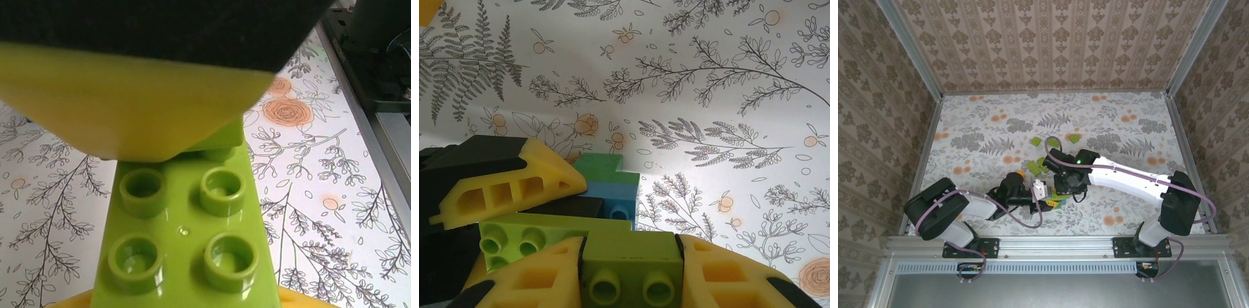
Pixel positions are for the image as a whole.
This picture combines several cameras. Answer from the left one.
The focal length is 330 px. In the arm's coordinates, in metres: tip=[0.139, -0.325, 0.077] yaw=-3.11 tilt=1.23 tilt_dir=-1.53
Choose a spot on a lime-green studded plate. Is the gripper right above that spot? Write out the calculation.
Lime-green studded plate: at (180, 262)
Going straight down, the gripper lands at: (186, 299)
Offset right in the picture ~ 0.002 m
Offset up in the picture ~ -0.012 m, after correcting for the viewing angle (in raw pixels, the point is above the landing spot)
Picture right, in the arm's axes = (cos(yaw), sin(yaw)) = (cos(-3.11), sin(-3.11)) = (-1.000, -0.032)
Picture up, in the arm's axes = (-sin(yaw), cos(yaw)) = (0.032, -1.000)
Move = offset right * picture right + offset up * picture up = 0.002 * (-1.000, -0.032) + (-0.012) * (0.032, -1.000) = (-0.002, 0.012) m
New position = tip + move = (0.139, -0.325) + (-0.002, 0.012) = (0.137, -0.313) m
Distance to move = sqrt((-0.002)**2 + 0.012**2) = 0.012 m
Lined up (within 0.02 m)? 0.012 < 0.02, so yes
